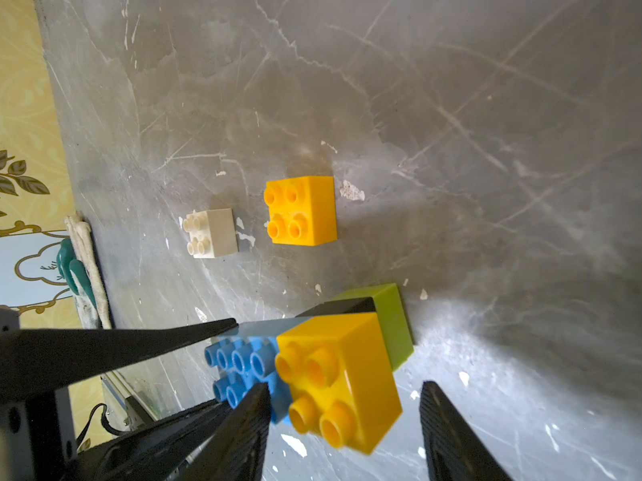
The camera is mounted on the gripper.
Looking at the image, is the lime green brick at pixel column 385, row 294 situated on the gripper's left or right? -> Right.
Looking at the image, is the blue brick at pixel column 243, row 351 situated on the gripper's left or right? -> Left.
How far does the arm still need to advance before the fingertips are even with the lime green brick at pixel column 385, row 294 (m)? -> 0.028 m.
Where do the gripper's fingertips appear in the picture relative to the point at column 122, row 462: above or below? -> Above.
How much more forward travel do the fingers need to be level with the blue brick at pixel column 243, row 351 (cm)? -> 0.8 cm.
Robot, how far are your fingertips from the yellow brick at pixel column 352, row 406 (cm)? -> 2.8 cm.
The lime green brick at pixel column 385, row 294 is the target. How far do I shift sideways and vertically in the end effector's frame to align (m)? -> 0.017 m right / 0.020 m up.
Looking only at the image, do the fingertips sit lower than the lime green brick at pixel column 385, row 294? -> Yes.
